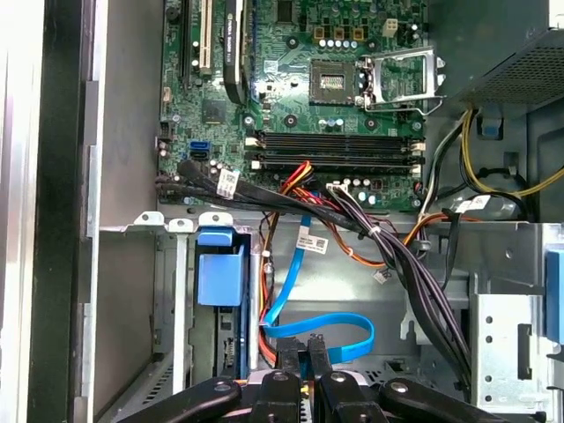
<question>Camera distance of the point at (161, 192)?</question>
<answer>Measured from the camera, the point at (161, 192) is 312 mm away.</answer>
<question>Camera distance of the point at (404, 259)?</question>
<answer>Measured from the camera, the point at (404, 259) is 249 mm away.</answer>
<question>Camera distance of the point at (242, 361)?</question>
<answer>Measured from the camera, the point at (242, 361) is 188 mm away.</answer>
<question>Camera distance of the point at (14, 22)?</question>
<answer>Measured from the camera, the point at (14, 22) is 337 mm away.</answer>
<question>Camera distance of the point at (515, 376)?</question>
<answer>Measured from the camera, the point at (515, 376) is 177 mm away.</answer>
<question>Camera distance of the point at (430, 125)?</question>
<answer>Measured from the camera, the point at (430, 125) is 336 mm away.</answer>
